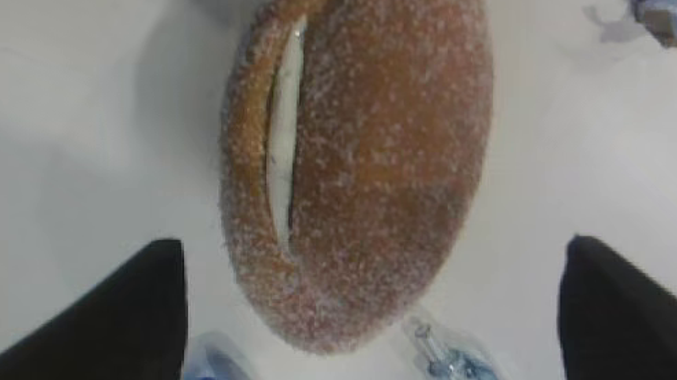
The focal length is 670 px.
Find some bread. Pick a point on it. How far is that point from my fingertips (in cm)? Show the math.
Where the fingertips would meet: at (373, 285), depth ≈ 12.0 cm
Bread: at (397, 72), depth ≈ 13.6 cm
Forward = object depth - fingertip depth = 13.6 - 12.0 = 1.6 cm
Right of the fingertips ≈ 0.5 cm
Down from the fingertips ≈ -3.9 cm
Distance = √(forward² + right² + down²) = √(1.6² + 0.5² + (-3.9)²) = 4.2 cm
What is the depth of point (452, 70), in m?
0.14
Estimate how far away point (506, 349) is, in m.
0.20
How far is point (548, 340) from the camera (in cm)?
20.3
